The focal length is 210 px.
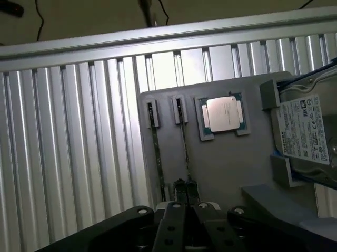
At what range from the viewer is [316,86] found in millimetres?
174

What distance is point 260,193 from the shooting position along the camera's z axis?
23.4 centimetres

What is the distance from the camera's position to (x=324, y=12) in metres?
0.277

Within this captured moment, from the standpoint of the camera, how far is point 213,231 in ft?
0.265

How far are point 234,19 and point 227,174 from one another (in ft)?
0.688

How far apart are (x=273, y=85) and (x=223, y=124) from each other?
0.230 feet

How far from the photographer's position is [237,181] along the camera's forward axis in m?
0.268

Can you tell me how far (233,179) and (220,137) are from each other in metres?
0.056

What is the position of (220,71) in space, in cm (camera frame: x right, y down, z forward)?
(7.1, -7.8, 28.0)

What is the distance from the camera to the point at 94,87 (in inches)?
11.34

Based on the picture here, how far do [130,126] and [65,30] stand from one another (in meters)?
1.132

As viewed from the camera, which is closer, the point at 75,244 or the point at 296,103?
the point at 75,244

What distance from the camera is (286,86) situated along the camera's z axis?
0.224 metres

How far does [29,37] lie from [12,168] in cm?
116.9

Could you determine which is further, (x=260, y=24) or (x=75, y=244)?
(x=260, y=24)

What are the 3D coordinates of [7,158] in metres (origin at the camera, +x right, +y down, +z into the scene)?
(-0.224, 0.042, 0.286)

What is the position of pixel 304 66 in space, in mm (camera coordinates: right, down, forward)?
(186, -85, 278)

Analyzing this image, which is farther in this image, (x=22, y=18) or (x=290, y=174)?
(x=22, y=18)

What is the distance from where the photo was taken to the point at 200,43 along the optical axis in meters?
0.282

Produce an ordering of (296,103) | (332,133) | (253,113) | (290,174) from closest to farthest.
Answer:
(332,133), (296,103), (290,174), (253,113)

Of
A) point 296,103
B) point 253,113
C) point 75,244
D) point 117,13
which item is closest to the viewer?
point 75,244

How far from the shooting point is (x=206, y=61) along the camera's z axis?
282 millimetres
